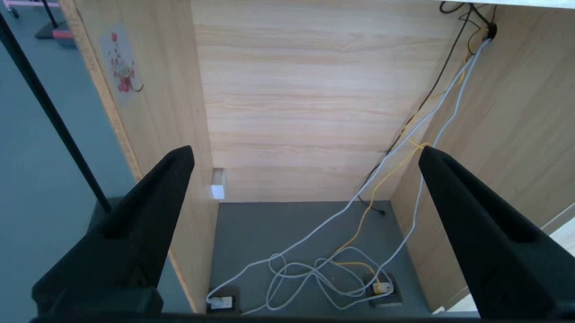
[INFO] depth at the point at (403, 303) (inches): 41.3
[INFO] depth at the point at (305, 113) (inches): 37.5
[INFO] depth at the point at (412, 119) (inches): 39.5
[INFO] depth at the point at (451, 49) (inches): 33.1
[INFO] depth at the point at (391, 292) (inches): 41.8
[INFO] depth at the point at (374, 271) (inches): 43.5
